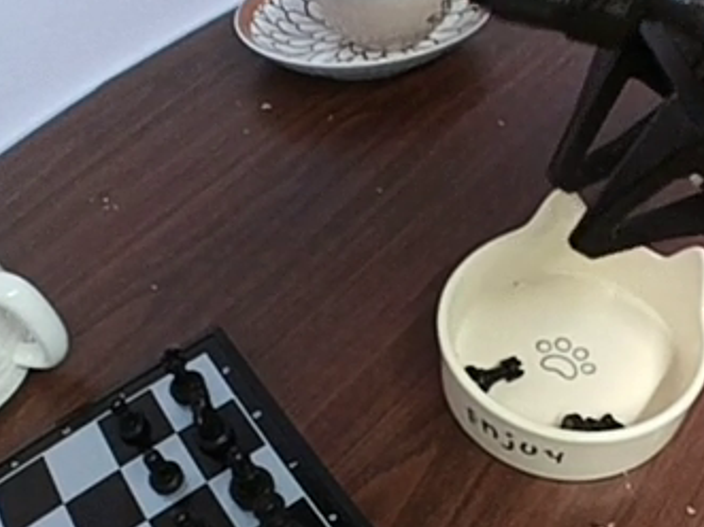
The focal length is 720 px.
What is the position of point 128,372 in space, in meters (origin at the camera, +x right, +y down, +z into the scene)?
(-0.120, 0.056, 0.368)

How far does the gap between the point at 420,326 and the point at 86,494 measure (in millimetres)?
186

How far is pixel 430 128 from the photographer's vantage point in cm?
48.8

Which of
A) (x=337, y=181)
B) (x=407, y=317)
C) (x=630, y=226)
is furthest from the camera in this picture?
(x=337, y=181)

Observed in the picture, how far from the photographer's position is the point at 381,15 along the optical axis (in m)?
0.500

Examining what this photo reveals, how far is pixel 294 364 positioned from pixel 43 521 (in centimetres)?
14.6

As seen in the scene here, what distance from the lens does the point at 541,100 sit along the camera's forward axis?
0.501m

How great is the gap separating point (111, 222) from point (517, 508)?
0.313m

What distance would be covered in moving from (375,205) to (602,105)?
19.2cm

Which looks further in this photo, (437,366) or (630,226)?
(437,366)

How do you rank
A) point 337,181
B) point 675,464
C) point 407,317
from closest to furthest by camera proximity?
point 675,464 → point 407,317 → point 337,181

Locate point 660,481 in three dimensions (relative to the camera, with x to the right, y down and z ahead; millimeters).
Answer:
(138, 97, 289)

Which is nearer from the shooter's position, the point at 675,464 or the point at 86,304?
the point at 675,464

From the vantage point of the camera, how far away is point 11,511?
0.978ft

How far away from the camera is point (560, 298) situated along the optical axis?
1.165 feet

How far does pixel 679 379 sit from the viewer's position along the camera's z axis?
0.298 metres

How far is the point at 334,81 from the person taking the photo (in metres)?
0.542

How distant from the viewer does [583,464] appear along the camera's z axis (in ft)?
0.923

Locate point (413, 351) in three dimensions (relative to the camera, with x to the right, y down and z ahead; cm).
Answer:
(3.1, 4.4, 35.6)

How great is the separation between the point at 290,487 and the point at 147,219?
22.7 centimetres

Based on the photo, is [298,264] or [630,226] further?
[298,264]

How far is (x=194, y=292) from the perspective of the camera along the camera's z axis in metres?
0.403

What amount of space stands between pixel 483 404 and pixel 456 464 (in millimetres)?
40
